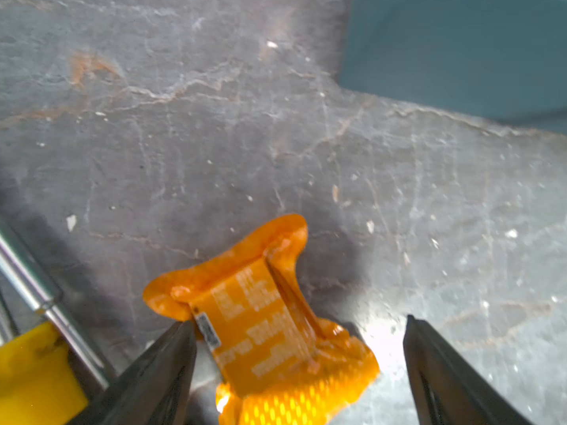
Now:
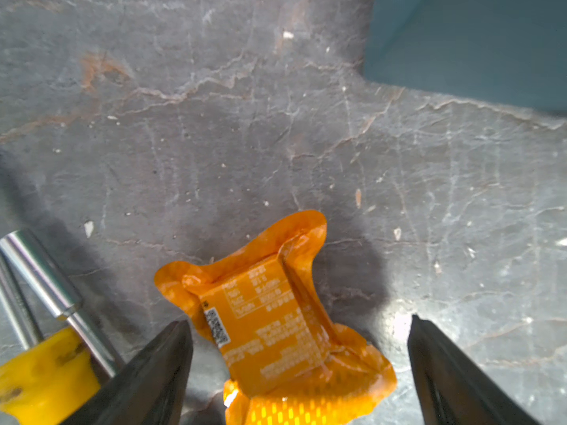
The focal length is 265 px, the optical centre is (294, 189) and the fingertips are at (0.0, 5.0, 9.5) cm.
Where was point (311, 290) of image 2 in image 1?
[296, 289]
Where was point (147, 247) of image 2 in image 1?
[131, 240]
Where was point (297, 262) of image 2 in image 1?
[281, 263]
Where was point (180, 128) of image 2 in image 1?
[168, 125]
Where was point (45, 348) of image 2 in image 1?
[23, 341]
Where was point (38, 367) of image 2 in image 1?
[14, 359]
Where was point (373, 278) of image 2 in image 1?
[349, 268]
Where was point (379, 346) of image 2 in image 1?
[360, 336]
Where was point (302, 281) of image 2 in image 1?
[287, 280]
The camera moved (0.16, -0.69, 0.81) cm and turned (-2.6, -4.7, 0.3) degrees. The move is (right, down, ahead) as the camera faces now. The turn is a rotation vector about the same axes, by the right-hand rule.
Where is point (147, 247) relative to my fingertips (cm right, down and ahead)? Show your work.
Match in image 1: (131, 240)
Lens distortion: small
Corrected for the turn = (131, 240) rotated by (2.6, 4.7, -0.3) degrees = (161, 226)
Shift in y = 226 − 247 = -21 px
Pixels from centre = 226 − 189 = 37 px
Depth = (focal length × move down − pixels from centre × move ahead) ÷ shift = (265 × (-0.69) − 37 × 0.81) ÷ (-21) = (-182.85 − 29.97) ÷ (-21) = -212.82 ÷ (-21) = 10.1 cm
Right of the camera = (x − centre x) × depth ÷ focal length = (147 − 294) × 10.1 ÷ 265 = -5.6 cm
Down from the camera = (y − centre y) × depth ÷ focal length = (247 − 189) × 10.1 ÷ 265 = 2.2 cm
From the fingertips = (right, down, depth) − fingertips = (-5.6, 2.2, 10.1) − (0.0, 5.0, 9.5) = (-5.6, -2.8, 0.6) cm
Between the fingers? no
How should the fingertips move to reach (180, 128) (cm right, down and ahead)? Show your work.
Match in image 1: (168, 125)
Lens distortion: small, but non-square pixels can throw off triangulation
Estimated depth ≈ 10.5 cm
Right of the camera = (x − centre x) × depth ÷ focal length = (180 − 294) × 10.5 ÷ 265 = -4.5 cm
Down from the camera = (y − centre y) × depth ÷ focal length = (128 − 189) × 10.5 ÷ 265 = -2.4 cm
From the fingertips = (right, down, depth) − fingertips = (-4.5, -2.4, 10.5) − (0.0, 5.0, 9.5) = (-4.5, -7.4, 1.0) cm
Between the fingers? no
